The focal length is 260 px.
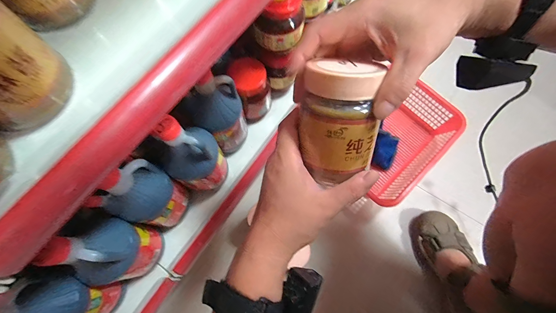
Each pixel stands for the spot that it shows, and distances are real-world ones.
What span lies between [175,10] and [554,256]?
564 millimetres

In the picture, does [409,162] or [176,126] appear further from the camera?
[409,162]

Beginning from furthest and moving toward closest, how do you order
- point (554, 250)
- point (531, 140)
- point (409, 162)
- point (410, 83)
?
point (531, 140), point (409, 162), point (554, 250), point (410, 83)

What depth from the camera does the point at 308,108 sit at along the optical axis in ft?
0.743

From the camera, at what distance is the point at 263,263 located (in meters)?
0.224

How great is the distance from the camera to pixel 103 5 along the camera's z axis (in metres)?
0.277

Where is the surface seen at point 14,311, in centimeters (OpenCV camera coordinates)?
(-29.1, 17.1, 28.5)

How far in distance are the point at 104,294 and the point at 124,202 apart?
0.151 m

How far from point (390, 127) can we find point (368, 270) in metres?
0.389

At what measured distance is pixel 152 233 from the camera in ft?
1.373

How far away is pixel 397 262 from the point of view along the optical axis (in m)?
0.641

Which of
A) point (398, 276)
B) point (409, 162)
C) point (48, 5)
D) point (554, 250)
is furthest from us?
point (409, 162)

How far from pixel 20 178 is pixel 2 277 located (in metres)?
0.080

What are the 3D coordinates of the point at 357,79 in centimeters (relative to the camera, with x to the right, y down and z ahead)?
(6.2, -6.0, 20.0)

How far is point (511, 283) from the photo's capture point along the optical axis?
343 mm

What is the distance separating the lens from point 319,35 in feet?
0.704

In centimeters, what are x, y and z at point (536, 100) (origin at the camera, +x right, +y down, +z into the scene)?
(84.6, -18.2, 84.2)

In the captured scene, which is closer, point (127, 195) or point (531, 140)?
point (127, 195)

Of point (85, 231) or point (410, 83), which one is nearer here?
point (410, 83)

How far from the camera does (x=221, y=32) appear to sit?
0.397 meters

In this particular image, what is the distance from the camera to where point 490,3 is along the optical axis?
8.18 inches

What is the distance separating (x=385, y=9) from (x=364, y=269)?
2.015 ft

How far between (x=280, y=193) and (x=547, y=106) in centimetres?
108.0
